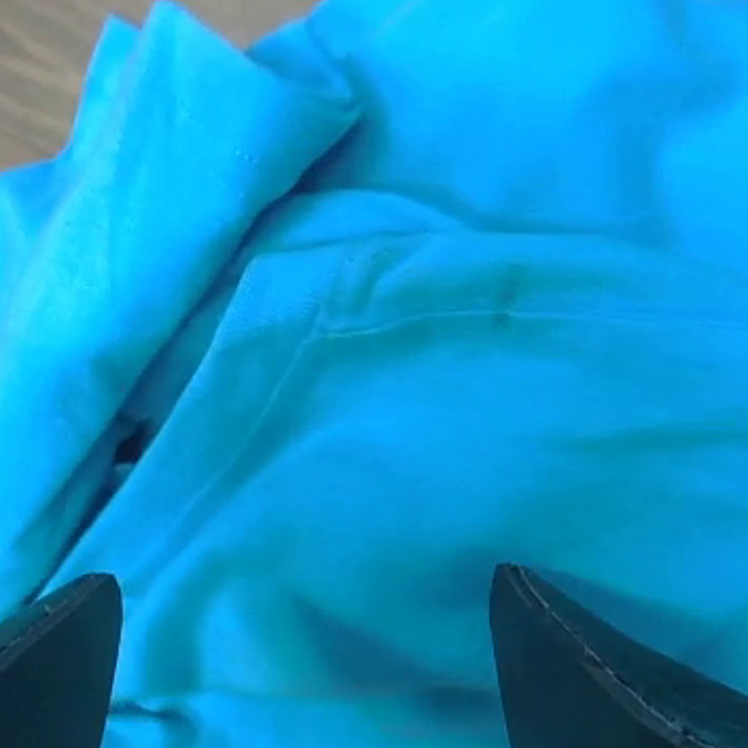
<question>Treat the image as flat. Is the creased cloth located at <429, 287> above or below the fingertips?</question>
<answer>above</answer>
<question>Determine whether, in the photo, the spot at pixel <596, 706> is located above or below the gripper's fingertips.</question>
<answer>below</answer>
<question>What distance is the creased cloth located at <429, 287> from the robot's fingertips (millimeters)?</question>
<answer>58 millimeters</answer>
